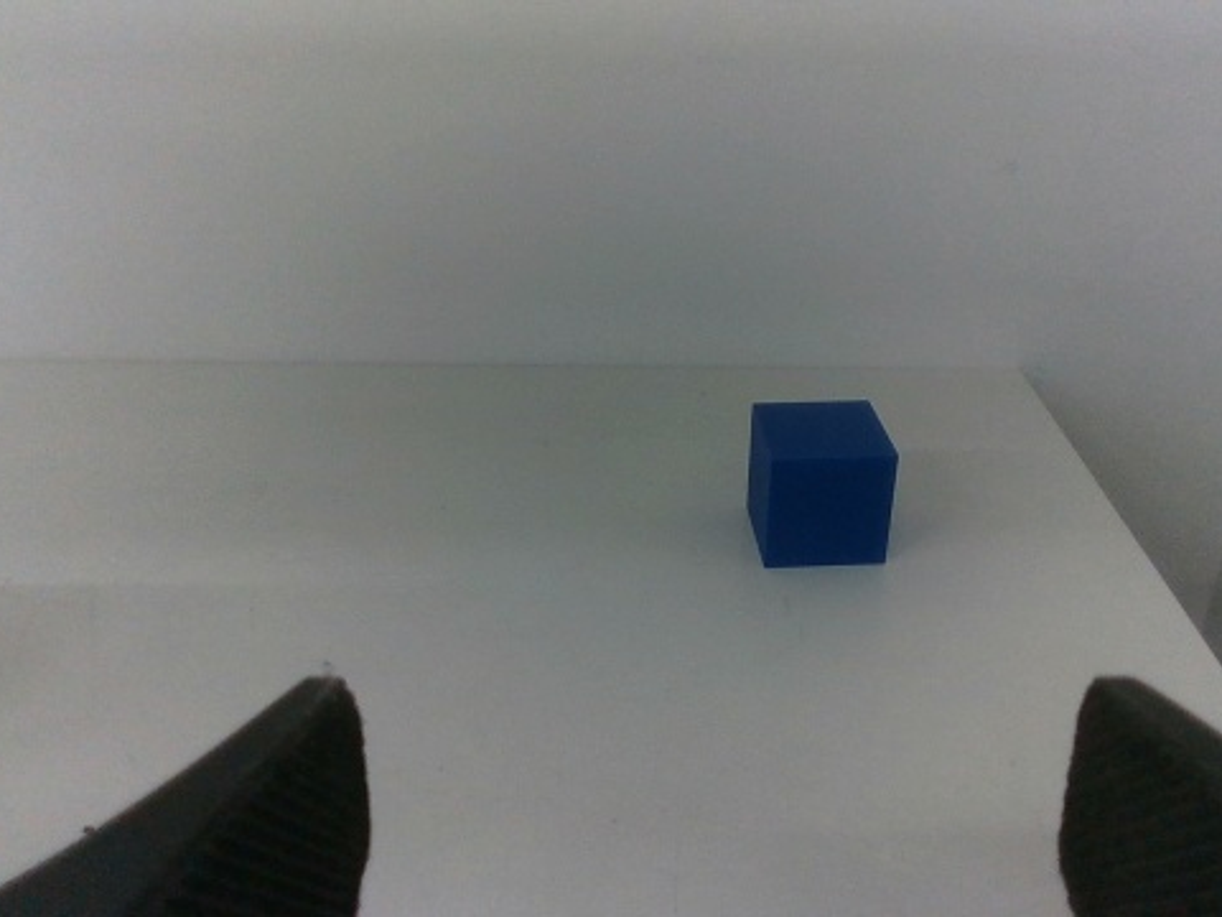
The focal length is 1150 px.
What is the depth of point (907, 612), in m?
0.448
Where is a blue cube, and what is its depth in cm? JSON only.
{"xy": [823, 459], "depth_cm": 44.8}
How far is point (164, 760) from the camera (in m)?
0.365
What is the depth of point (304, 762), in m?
0.099
